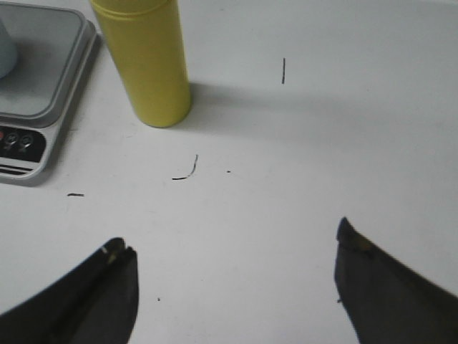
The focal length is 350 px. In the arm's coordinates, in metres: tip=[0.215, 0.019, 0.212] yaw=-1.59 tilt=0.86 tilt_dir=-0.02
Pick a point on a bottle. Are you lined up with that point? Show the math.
Bottle: pixel (147, 60)
Going straight down, the gripper lands at: (235, 319)
Offset right in the picture ≈ -0.067 m
Offset up in the picture ≈ 0.180 m
Picture right, in the arm's axes = (cos(yaw), sin(yaw)) = (cos(-1.59), sin(-1.59)) = (-0.019, -1.000)
Picture up, in the arm's axes = (-sin(yaw), cos(yaw)) = (1.000, -0.019)
Move = offset right * picture right + offset up * picture up = -0.067 * (-0.019, -1.000) + 0.180 * (1.000, -0.019) = (0.181, 0.064) m
Target = tip + move = (0.215, 0.019) + (0.181, 0.064) = (0.396, 0.083) m
Distance to move = sqrt(0.181^2 + 0.064^2) = 0.192 m
Lined up (within 0.02 m)? 0.192 >= 0.02, so no
